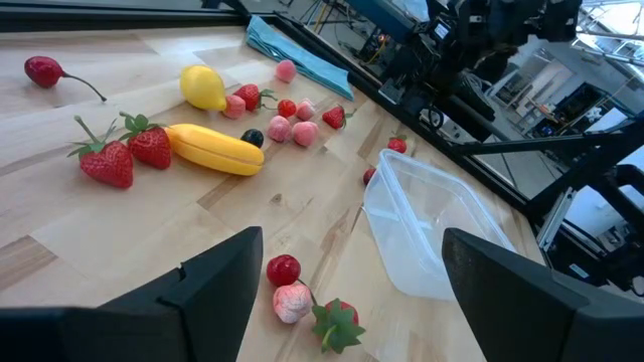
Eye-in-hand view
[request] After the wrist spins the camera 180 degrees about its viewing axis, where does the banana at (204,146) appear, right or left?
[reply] right
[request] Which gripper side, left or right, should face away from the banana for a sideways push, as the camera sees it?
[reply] right
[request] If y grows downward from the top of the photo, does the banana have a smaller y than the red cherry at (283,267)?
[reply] yes
